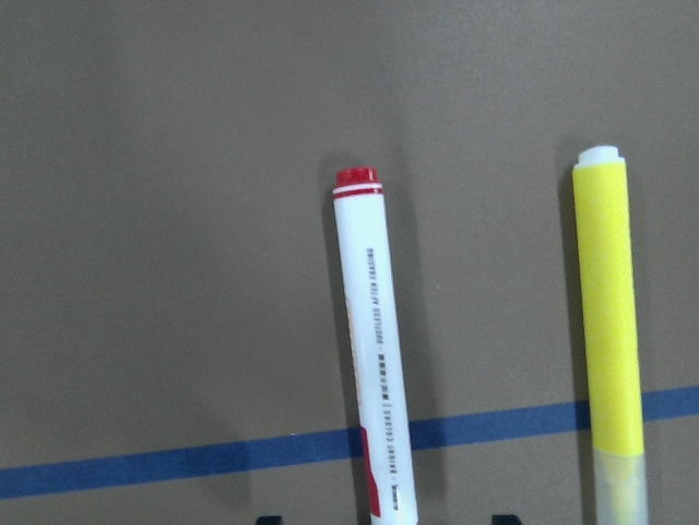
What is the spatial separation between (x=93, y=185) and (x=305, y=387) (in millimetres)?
95

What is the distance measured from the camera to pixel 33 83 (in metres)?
0.16

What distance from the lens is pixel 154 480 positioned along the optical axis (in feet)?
0.55

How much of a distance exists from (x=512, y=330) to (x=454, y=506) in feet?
0.21

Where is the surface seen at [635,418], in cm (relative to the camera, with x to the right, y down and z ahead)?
(9.0, 4.9, 16.0)

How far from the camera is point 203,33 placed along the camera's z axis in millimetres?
164

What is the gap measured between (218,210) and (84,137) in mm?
49

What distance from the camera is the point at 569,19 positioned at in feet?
0.56

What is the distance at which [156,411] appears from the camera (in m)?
0.17

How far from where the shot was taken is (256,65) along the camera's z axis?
0.17 m

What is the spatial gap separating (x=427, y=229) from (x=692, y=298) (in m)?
0.10

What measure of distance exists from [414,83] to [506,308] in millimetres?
81

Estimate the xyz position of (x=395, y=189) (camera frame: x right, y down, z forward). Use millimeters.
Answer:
(15, -25, 168)

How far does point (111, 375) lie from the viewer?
6.51 inches

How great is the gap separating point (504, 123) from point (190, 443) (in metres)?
0.15

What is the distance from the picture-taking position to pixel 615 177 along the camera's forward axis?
0.515 feet

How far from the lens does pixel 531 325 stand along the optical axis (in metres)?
0.17

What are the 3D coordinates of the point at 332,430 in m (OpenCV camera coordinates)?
(-0.006, 0.055, 0.170)
